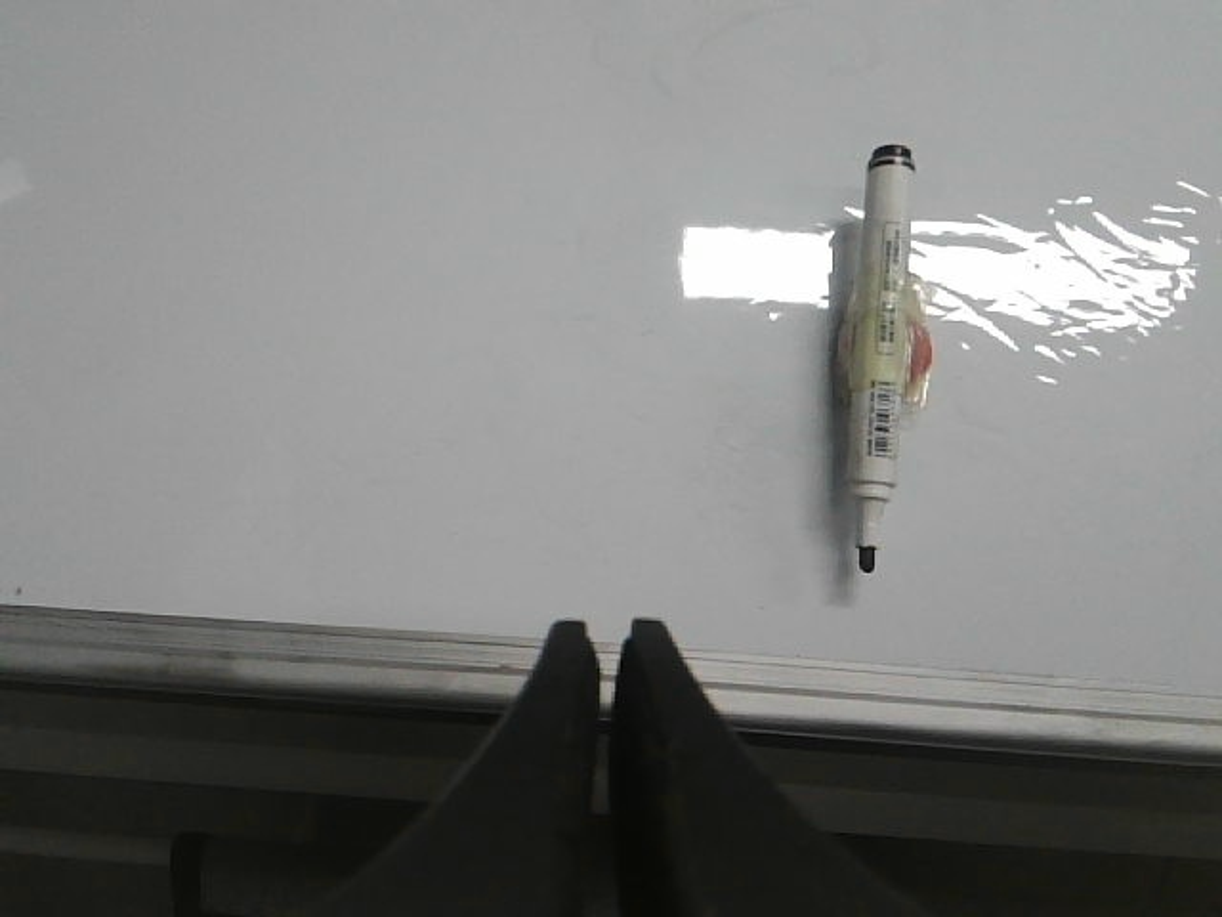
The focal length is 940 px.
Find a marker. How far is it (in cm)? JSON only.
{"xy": [875, 306], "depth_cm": 29.6}
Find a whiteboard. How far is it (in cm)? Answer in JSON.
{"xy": [417, 316], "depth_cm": 31.5}
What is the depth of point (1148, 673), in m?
0.291
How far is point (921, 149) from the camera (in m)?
0.339
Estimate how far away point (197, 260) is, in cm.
31.8
